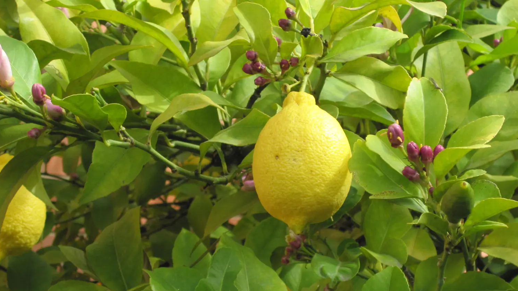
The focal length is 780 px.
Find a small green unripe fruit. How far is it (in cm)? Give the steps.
Position in the image: (458, 202)
Edge pixels: (449, 221), (466, 182)
Apparent span = √((466 − 449)² + (221 − 182)²) = 43 px
Actual span ≈ 2.5 cm
Distance from the camera = focal length × actual span / apparent span = 780 × 2.5 / 43 = 45.3 cm
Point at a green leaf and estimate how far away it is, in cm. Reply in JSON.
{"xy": [2, 197], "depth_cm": 58.7}
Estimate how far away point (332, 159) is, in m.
0.52
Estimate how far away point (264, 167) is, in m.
0.52
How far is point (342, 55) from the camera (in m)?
0.56
